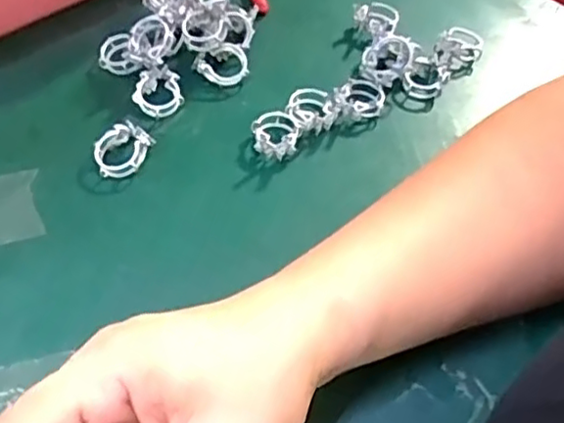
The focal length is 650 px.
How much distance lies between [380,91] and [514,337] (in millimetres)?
161

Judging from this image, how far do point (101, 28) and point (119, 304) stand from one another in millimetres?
197

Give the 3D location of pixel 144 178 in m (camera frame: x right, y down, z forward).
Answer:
(-0.073, -0.017, 0.344)

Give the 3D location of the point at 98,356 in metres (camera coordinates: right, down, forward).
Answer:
(-0.056, 0.044, 0.199)

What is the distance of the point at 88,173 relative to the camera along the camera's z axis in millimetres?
346

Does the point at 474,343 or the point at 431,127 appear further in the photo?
the point at 431,127

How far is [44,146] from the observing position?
35.5 centimetres

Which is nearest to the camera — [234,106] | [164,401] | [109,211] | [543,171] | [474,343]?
[164,401]

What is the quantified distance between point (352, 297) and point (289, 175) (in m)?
0.136

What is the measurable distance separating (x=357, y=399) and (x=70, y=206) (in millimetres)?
172

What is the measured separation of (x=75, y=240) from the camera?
322 millimetres

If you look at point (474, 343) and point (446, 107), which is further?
point (446, 107)

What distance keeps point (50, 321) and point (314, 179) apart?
0.152m

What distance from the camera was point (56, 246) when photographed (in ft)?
1.042

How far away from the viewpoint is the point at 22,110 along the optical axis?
371 mm

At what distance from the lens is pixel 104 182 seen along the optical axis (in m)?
0.343

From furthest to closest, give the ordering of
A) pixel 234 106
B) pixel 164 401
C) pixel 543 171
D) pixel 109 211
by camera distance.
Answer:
pixel 234 106, pixel 109 211, pixel 543 171, pixel 164 401

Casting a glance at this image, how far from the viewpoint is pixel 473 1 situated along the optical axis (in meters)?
0.458

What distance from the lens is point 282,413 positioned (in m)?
0.209

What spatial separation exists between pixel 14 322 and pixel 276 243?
0.129 m

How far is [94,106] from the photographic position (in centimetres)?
37.7

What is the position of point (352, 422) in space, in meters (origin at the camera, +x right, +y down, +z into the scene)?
(0.030, 0.089, 0.276)
